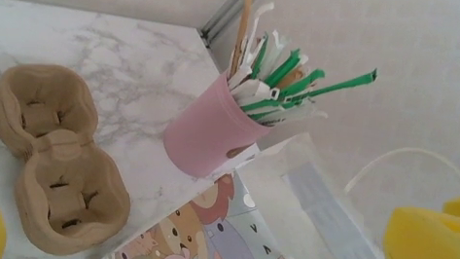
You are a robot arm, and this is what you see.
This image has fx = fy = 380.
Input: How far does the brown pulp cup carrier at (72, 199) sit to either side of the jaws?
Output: 13.8 cm left
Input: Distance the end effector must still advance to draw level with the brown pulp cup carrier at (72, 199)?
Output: 24.6 cm
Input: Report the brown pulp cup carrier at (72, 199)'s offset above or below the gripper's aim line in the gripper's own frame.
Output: 22.8 cm down
